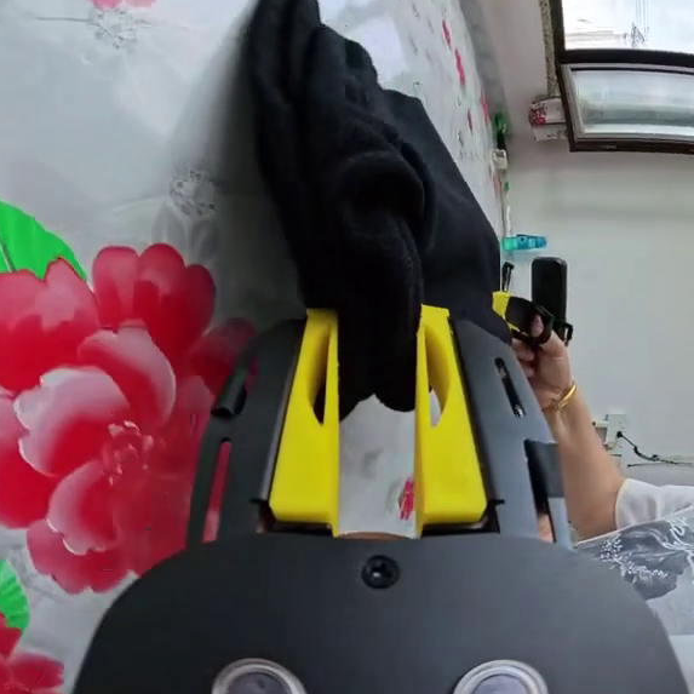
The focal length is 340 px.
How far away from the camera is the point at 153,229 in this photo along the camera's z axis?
0.155 m

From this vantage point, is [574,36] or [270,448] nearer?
[270,448]

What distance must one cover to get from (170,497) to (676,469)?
6.289 feet

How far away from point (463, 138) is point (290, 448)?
96.4cm

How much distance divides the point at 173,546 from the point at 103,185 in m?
0.194

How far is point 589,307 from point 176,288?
5.815 ft

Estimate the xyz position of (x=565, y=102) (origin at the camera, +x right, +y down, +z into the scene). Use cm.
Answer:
(107.4, -121.5, 118.9)

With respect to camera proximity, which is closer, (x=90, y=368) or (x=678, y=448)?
(x=90, y=368)

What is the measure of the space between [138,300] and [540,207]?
196.3 centimetres

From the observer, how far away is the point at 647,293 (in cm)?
122.7

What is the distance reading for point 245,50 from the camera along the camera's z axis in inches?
6.91

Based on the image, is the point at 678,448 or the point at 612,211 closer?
the point at 678,448

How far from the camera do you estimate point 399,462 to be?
450 mm

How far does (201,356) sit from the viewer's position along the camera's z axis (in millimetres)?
189

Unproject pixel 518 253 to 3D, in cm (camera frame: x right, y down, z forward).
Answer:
(90.8, -48.6, 160.6)

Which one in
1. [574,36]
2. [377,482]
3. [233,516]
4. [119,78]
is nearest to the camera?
[233,516]

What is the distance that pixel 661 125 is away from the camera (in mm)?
1043

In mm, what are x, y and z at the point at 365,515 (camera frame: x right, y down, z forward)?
(17, 191, 364)

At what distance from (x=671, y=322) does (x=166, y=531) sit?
192.8 centimetres

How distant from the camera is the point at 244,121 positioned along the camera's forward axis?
0.191m

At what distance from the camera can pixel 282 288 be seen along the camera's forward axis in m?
0.242

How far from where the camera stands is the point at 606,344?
133.1 centimetres

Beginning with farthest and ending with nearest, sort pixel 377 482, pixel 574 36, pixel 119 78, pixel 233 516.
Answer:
pixel 574 36 → pixel 377 482 → pixel 119 78 → pixel 233 516
